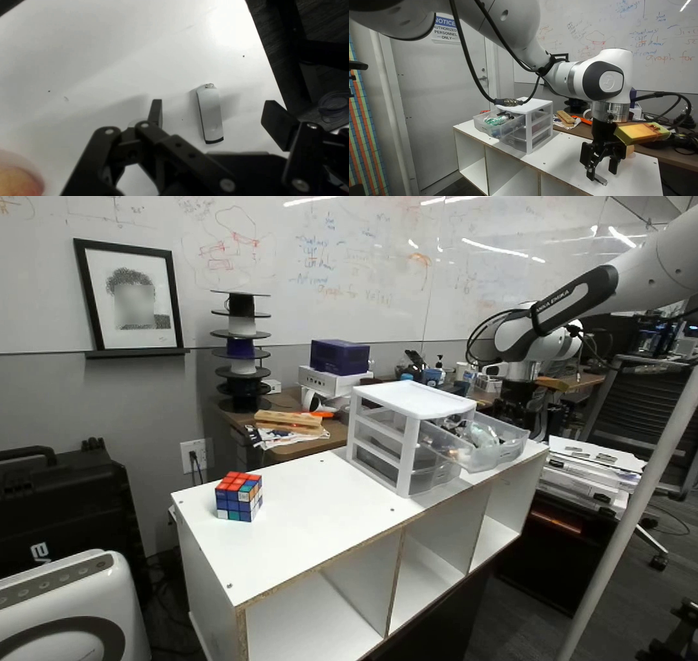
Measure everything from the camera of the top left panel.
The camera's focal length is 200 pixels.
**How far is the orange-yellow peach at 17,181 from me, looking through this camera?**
16.2 centimeters

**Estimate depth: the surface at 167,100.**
17.0 centimeters

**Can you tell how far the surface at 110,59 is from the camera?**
15.4 centimeters

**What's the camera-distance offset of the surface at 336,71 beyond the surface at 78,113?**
85.3 centimeters

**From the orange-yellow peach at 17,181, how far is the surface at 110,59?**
12.5 centimeters

